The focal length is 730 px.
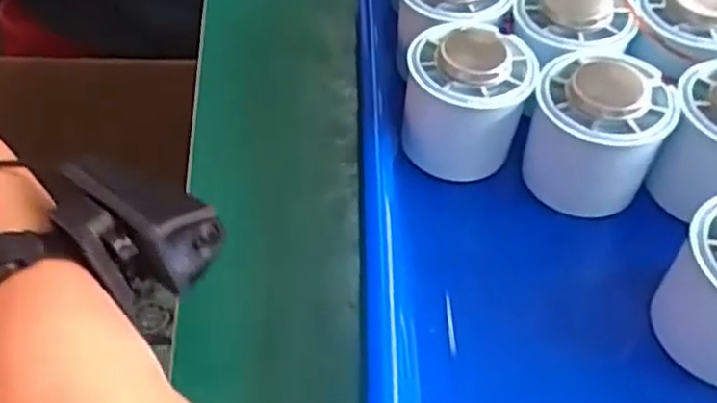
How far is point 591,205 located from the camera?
335 mm

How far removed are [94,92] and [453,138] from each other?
63.5cm

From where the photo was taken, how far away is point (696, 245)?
27.0 cm

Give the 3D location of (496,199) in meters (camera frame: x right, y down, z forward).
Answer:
(0.063, -0.001, 0.348)

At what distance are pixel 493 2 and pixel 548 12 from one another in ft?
0.082

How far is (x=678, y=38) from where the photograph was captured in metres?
0.338

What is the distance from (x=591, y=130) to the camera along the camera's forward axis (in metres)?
0.304

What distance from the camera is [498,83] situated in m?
0.315

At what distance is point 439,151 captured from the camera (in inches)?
13.04

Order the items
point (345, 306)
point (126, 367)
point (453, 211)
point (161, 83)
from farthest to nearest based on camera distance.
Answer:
point (161, 83) > point (453, 211) > point (345, 306) > point (126, 367)

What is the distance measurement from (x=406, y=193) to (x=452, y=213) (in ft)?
0.076

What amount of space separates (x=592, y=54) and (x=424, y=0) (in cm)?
8.1

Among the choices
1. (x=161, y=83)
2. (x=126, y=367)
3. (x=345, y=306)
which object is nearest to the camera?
(x=126, y=367)

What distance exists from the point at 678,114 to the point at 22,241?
25.7cm

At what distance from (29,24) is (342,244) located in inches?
28.57

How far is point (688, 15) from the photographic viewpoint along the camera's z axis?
1.127 ft

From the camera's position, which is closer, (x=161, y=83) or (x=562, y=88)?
(x=562, y=88)

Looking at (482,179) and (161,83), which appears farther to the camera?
(161,83)

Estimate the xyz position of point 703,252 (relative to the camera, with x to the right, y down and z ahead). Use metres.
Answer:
(0.118, 0.017, 0.269)

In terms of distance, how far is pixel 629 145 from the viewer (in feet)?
0.982

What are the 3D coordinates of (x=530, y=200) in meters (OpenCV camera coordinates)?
(0.078, -0.001, 0.347)

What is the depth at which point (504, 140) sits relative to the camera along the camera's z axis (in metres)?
0.333

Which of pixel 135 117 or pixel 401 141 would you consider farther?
pixel 135 117
